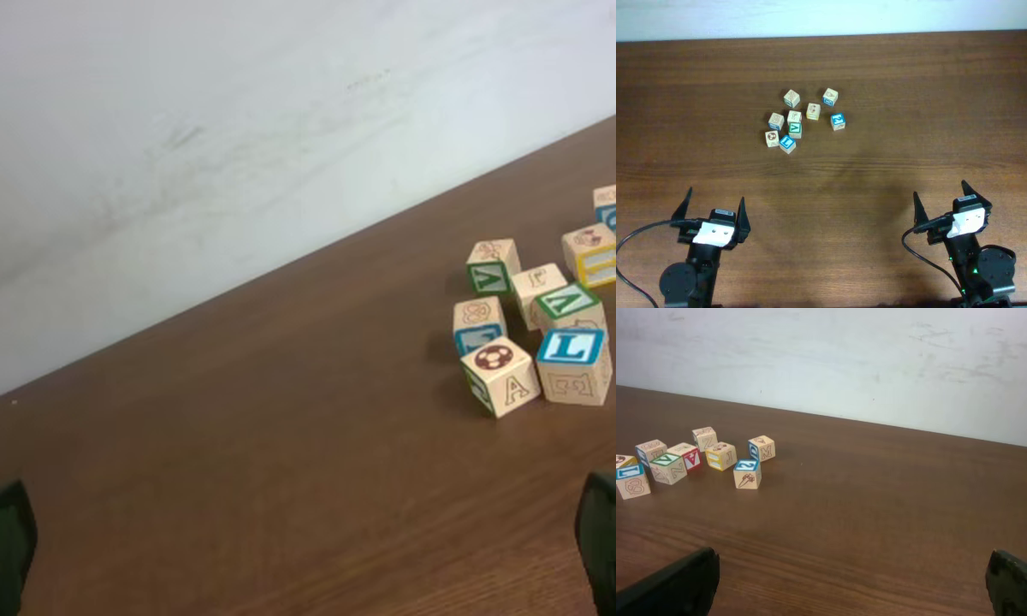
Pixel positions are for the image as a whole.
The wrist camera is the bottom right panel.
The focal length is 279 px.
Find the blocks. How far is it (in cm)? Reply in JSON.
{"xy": [720, 455], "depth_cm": 40.9}
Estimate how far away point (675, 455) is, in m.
0.391
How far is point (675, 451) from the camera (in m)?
0.400
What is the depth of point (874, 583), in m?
0.275
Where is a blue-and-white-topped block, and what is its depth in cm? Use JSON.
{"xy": [748, 472], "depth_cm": 37.5}
